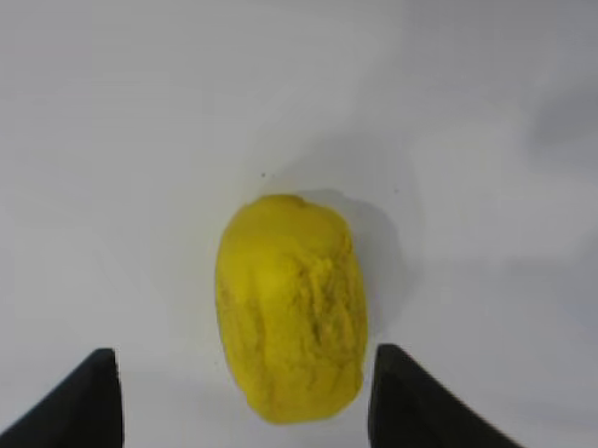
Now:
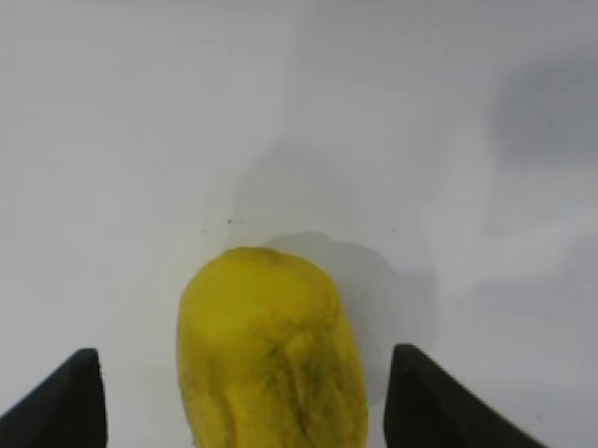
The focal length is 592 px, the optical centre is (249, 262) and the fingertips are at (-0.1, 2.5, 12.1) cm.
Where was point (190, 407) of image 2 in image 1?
[226, 318]
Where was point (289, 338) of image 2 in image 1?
[313, 264]
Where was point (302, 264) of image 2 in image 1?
[323, 209]
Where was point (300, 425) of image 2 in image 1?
[315, 334]
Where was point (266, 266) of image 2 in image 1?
[295, 209]
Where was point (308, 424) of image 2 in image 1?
[321, 333]
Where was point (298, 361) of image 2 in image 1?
[318, 283]
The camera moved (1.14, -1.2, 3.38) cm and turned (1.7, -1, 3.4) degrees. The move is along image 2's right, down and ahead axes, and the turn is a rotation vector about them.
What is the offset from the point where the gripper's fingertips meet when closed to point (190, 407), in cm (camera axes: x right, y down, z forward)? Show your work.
Same point in image 1: (226, 318)
Lens distortion: small
Without the rotation = (226, 318) rotated by (-1.7, 1, -3.4) degrees = (240, 337)
Shift in y = 337 − 407 = -70 px
Pixels from centre = 337 − 262 = 75 px
Depth = (focal length × move down − pixels from centre × move ahead) / shift = (592 × (-1.2) − 75 × 3.38) / (-70) = (-710.4 − 253.5) / (-70) = -963.9 / (-70) = 13.8 cm
Right of the camera = (x − centre x) × depth / focal length = (190 − 249) × 13.8 / 592 = -1.4 cm
Down from the camera = (y − centre y) × depth / focal length = (407 − 262) × 13.8 / 592 = 3.4 cm
Offset = (right, down, depth) − fingertips = (-1.4, 3.4, 13.8) − (-0.1, 2.5, 12.1) = (-1.3, 0.9, 1.7) cm
Between the fingers? maybe
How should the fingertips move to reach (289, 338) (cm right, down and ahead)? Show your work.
Same point in image 1: (313, 264)
Lens distortion: small
Without the rotation = (313, 264) rotated by (-1.7, 1, -3.4) degrees = (324, 277)
Shift in y = 277 − 338 = -61 px
Pixels from centre = 277 − 262 = 15 px
Depth = (focal length × move down − pixels from centre × move ahead) / shift = (592 × (-1.2) − 15 × 3.38) / (-61) = (-710.4 − 50.7) / (-61) = -761.1 / (-61) = 12.5 cm
Right of the camera = (x − centre x) × depth / focal length = (289 − 249) × 12.5 / 592 = 0.8 cm
Down from the camera = (y − centre y) × depth / focal length = (338 − 262) × 12.5 / 592 = 1.6 cm
Offset = (right, down, depth) − fingertips = (0.8, 1.6, 12.5) − (-0.1, 2.5, 12.1) = (0.9, -0.9, 0.4) cm
Between the fingers? maybe
